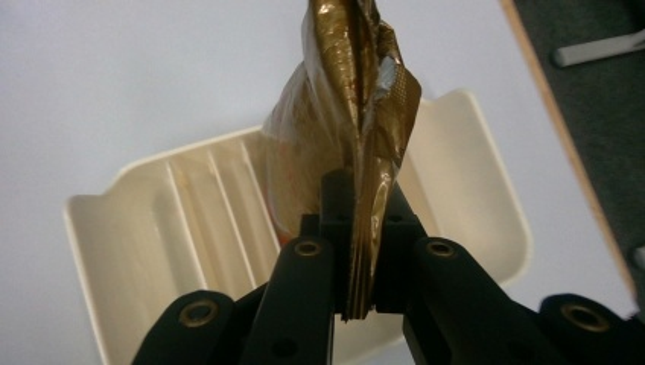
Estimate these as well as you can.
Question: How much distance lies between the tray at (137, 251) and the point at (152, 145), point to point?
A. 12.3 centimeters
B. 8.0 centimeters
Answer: B

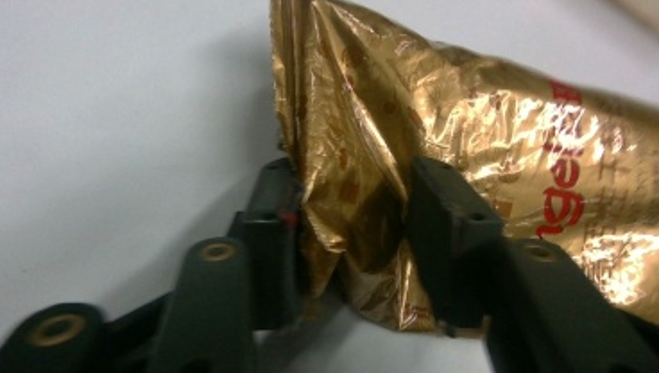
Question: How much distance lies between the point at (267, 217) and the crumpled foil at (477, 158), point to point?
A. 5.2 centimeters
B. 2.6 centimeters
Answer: A

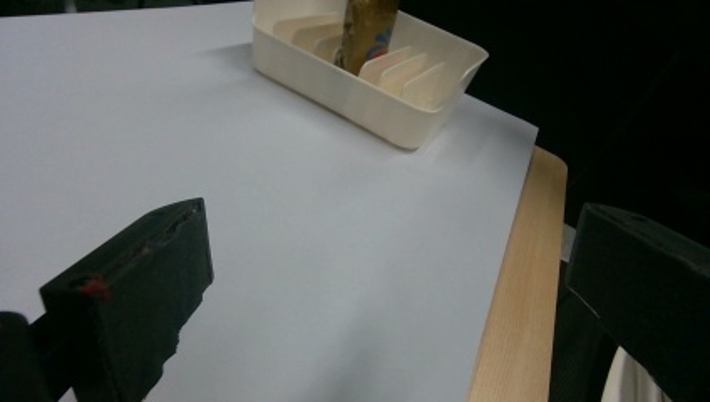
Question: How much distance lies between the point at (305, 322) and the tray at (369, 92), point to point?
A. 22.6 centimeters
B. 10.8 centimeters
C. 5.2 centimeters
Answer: A

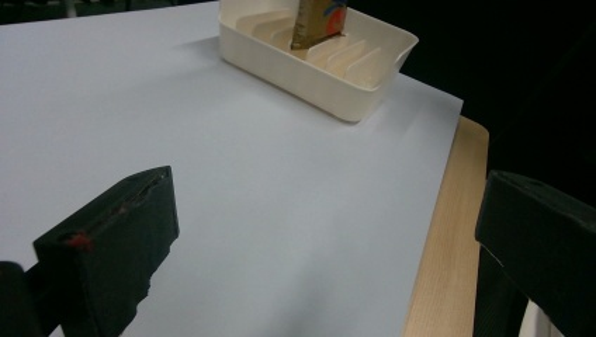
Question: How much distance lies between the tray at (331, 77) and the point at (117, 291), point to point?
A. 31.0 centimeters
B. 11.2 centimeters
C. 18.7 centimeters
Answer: A

